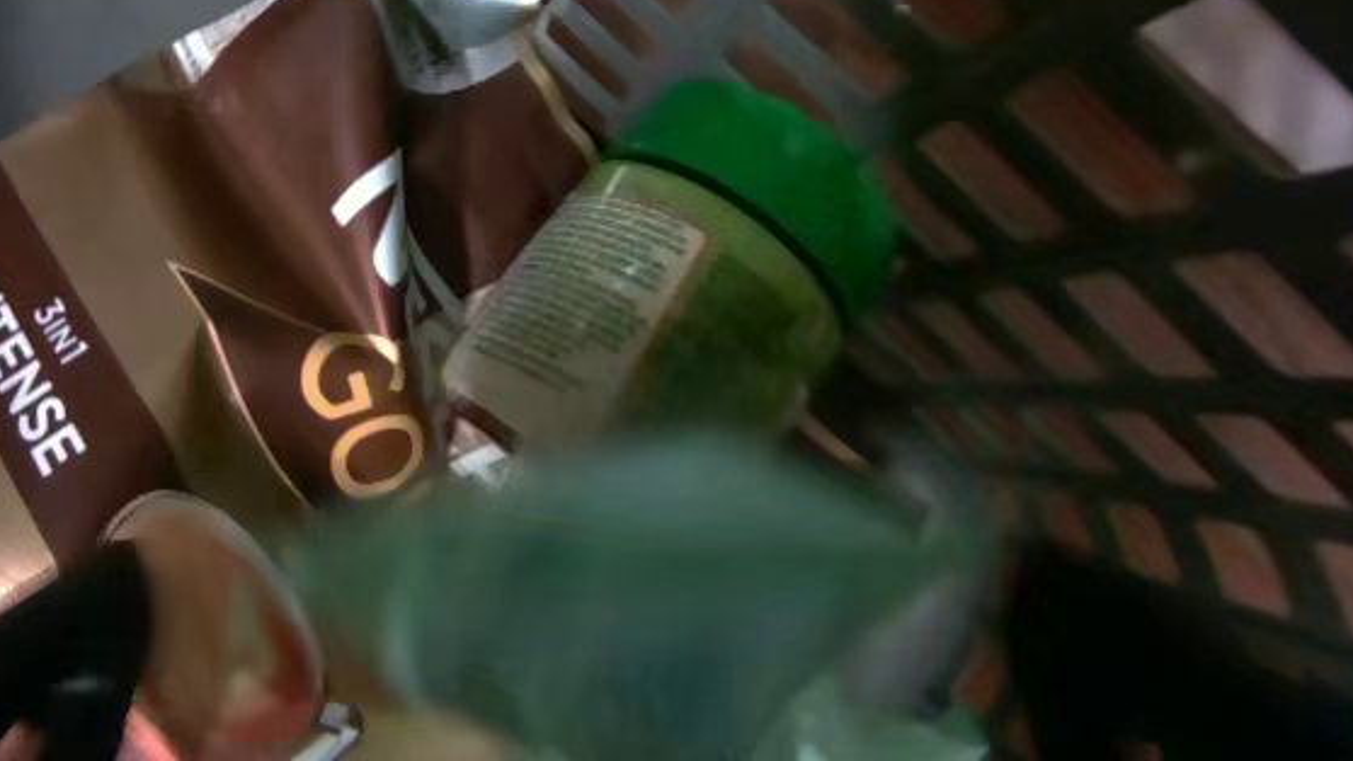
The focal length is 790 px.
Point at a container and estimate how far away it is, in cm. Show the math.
Location: (680, 299)
Endpoints: (575, 438), (824, 127)
Apparent size = sqrt((824 - 575)^2 + (438 - 127)^2) = 398 px
Real size: about 7.4 cm
Distance = focal length * real size / apparent size = 790 * 7.4 / 398 = 14.7 cm
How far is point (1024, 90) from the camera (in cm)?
10.9
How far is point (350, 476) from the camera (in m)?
0.166
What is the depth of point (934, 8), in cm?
10.8
